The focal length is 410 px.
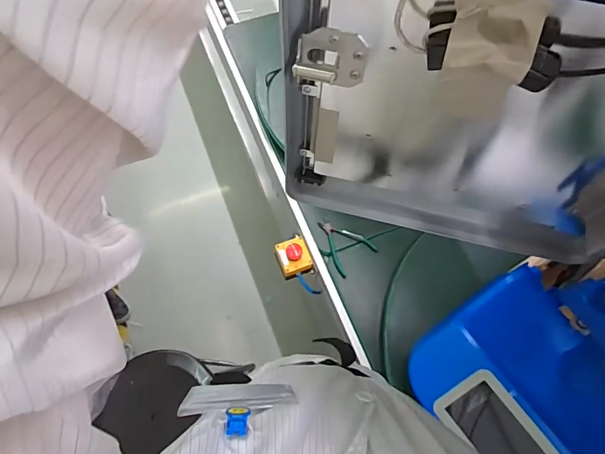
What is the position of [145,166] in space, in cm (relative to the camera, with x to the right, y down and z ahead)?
(-57.5, -22.0, 149.5)

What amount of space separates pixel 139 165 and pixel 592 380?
142.5 cm

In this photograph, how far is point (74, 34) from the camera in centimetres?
8.9

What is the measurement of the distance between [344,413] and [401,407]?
83 millimetres

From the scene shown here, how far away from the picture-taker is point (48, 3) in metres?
0.083

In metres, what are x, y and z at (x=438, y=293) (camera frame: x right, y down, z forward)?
(0.308, 0.149, 0.926)

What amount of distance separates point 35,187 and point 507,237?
1.584 feet

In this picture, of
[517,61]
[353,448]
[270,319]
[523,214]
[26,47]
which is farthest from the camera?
[270,319]

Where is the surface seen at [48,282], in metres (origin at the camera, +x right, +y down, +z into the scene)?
(-0.079, 0.017, 0.127)

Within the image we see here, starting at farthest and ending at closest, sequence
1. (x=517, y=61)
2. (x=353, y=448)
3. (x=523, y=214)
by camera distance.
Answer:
(x=523, y=214) → (x=353, y=448) → (x=517, y=61)

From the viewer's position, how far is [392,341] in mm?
878

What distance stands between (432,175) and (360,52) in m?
0.507

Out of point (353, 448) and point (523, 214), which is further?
point (523, 214)

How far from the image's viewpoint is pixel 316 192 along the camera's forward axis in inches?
19.19

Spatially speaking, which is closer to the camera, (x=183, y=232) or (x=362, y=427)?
(x=362, y=427)

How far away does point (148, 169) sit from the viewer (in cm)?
151.3

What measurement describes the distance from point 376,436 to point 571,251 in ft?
1.009

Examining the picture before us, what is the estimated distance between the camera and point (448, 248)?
920 mm

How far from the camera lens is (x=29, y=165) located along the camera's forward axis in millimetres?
112

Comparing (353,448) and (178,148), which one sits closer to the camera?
(353,448)

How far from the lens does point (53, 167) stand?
119 mm

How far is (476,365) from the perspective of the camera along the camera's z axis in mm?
761

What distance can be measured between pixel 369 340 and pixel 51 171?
32.85 inches
